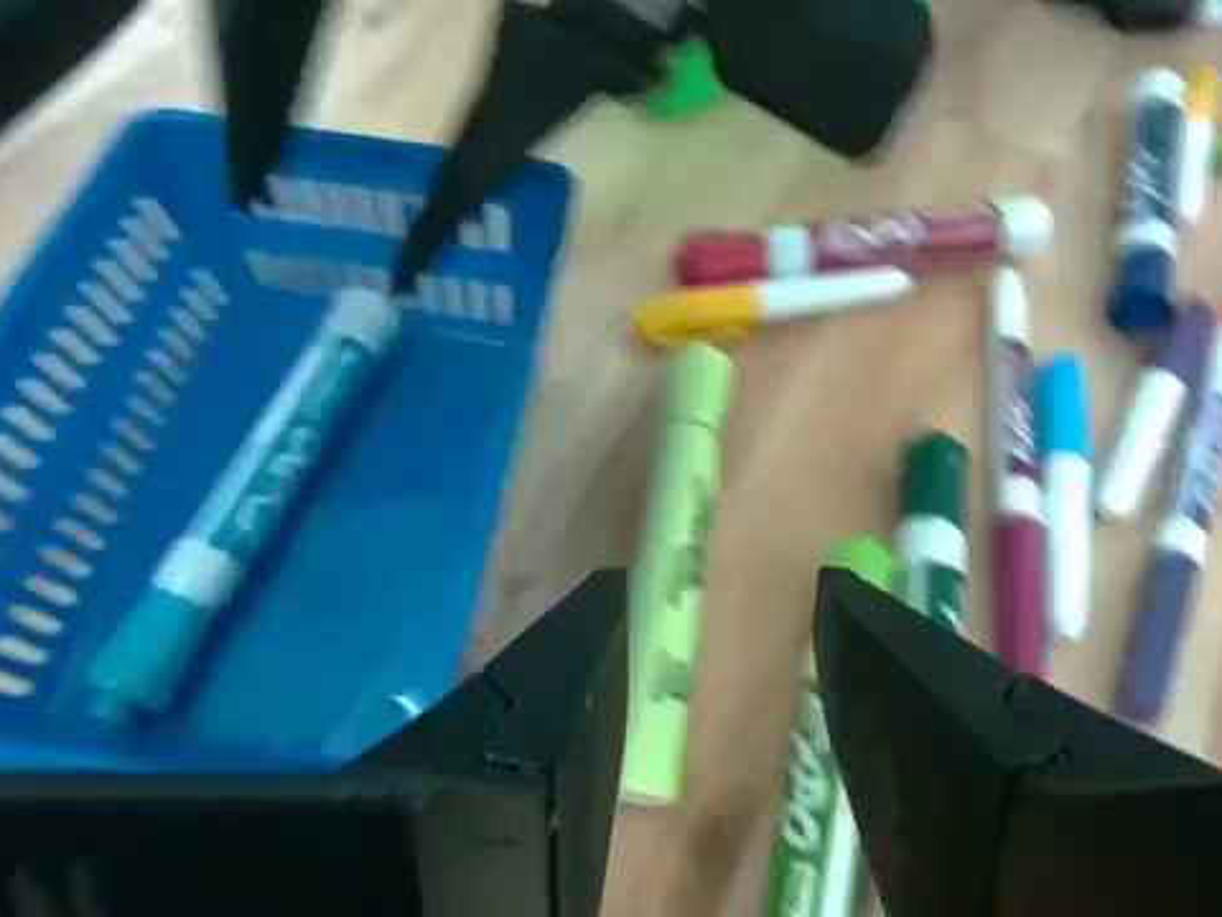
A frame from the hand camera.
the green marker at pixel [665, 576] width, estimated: 1.8cm
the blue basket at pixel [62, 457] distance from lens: 18.8cm
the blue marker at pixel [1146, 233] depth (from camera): 26.2cm
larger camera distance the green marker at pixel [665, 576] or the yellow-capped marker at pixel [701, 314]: The yellow-capped marker
